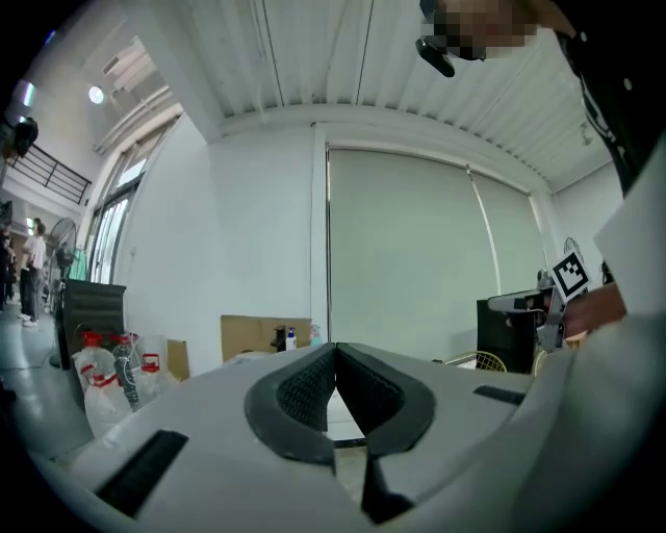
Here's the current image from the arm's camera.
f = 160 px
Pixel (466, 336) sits 1.107 meters from the camera.
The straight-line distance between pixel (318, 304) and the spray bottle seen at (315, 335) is 0.191 meters.
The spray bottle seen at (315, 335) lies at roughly 0.785 meters from the camera.
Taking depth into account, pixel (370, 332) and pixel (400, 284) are 0.431 meters apart.
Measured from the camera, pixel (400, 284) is 1.171 meters away.
